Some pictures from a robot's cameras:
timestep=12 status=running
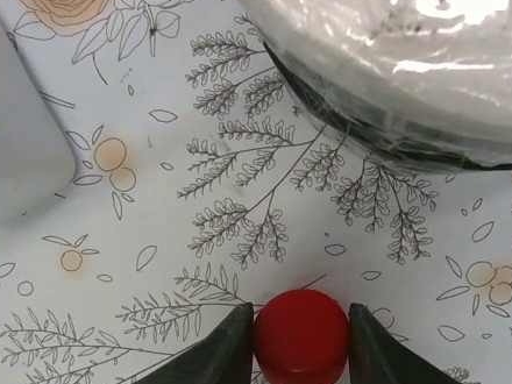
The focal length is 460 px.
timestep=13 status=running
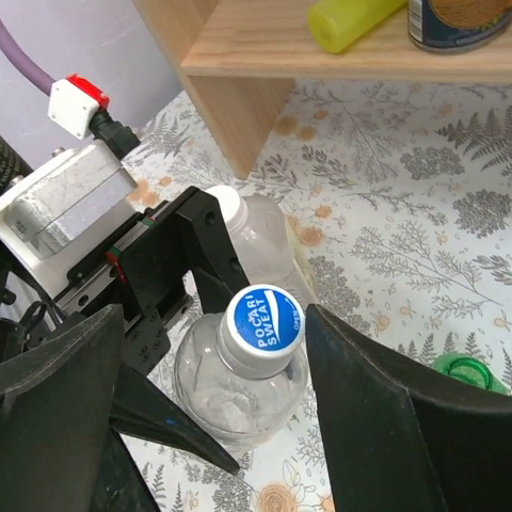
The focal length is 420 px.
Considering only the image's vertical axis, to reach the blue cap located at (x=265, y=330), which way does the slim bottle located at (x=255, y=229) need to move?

down

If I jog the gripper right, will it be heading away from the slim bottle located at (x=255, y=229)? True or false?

false

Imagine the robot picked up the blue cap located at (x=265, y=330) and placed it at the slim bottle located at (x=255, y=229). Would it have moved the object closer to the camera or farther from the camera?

farther

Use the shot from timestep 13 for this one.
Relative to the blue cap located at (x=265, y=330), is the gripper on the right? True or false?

false

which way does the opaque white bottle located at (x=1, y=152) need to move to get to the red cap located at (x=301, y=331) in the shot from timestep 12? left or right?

right

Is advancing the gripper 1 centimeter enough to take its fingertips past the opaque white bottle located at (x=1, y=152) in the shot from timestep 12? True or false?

false

